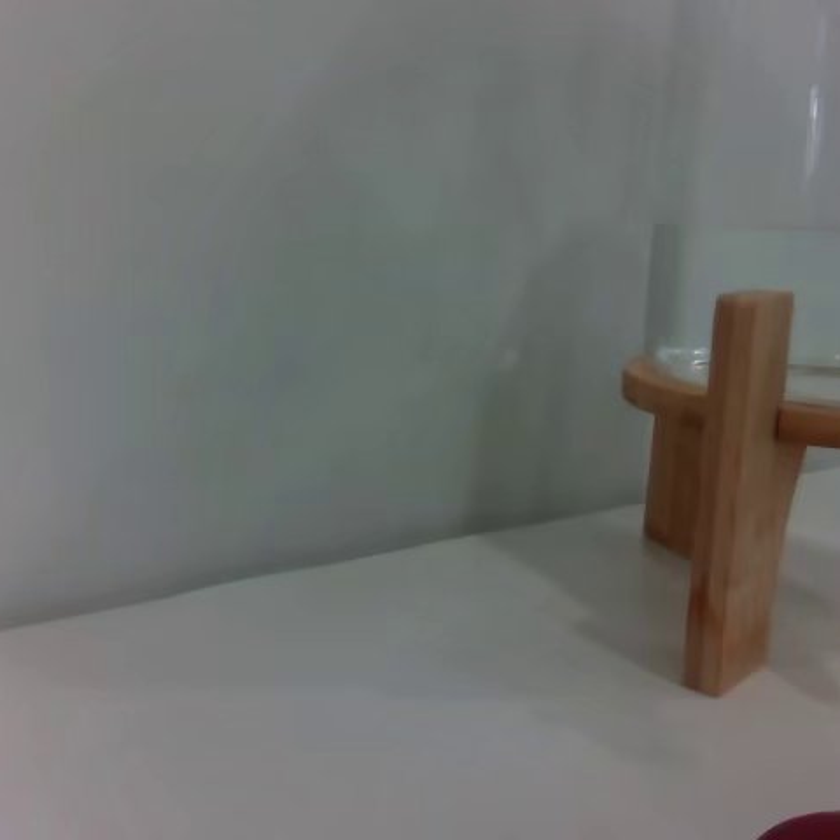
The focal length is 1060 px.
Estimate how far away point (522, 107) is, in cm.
50.5
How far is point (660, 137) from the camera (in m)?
0.556
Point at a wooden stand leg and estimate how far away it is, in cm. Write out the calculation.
Location: (749, 471)
Edge pixels: (733, 685), (765, 292)
Size in pixels = √((765 - 733)² + (685 - 292)²) = 394 px
Actual size ≈ 14.1 cm
Distance from the camera = focal length × actual size / size in pixels = 1060 × 14.1 / 394 = 37.9 cm
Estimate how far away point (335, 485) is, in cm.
50.1
